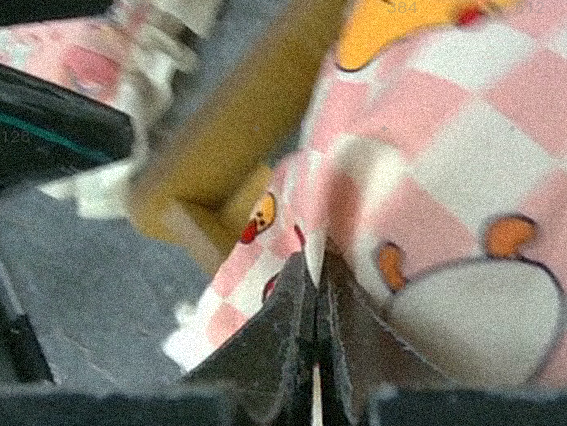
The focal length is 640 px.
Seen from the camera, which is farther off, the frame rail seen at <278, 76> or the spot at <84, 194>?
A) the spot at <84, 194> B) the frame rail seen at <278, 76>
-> A
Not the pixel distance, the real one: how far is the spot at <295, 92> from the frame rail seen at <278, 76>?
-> 1.0 cm
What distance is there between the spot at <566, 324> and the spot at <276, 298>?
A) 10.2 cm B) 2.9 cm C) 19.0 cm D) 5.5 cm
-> D
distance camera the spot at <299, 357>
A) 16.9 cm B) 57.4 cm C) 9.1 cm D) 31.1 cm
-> C
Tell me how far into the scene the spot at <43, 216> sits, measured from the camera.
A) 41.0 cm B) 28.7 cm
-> A
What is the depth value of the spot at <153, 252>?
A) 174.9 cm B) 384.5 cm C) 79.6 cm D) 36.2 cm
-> D
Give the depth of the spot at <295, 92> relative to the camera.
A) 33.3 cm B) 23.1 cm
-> B
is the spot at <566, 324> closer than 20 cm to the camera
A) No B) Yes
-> B
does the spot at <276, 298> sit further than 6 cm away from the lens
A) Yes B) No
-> A
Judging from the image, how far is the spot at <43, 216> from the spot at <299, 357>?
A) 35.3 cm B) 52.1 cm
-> A
